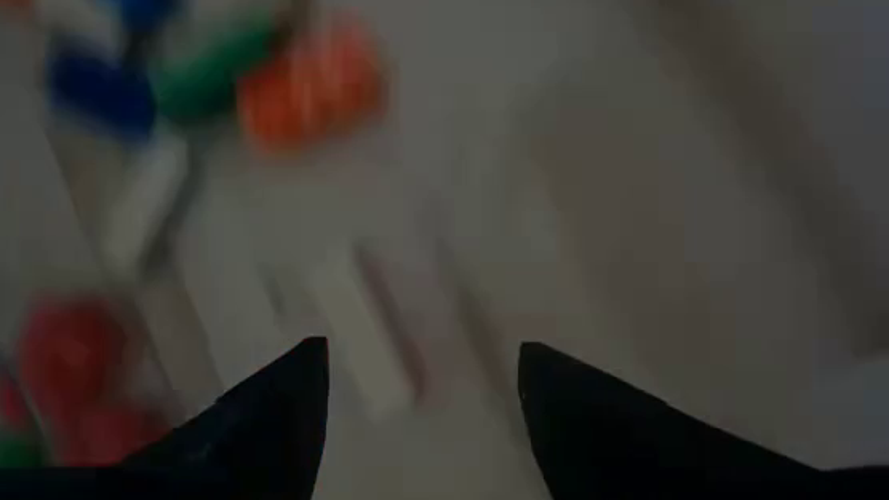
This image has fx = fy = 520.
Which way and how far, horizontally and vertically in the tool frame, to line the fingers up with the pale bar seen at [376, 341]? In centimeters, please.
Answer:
Shift 1.2 centimeters left and 6.1 centimeters down.
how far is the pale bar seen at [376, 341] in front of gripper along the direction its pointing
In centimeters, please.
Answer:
Estimated 12.2 centimeters.
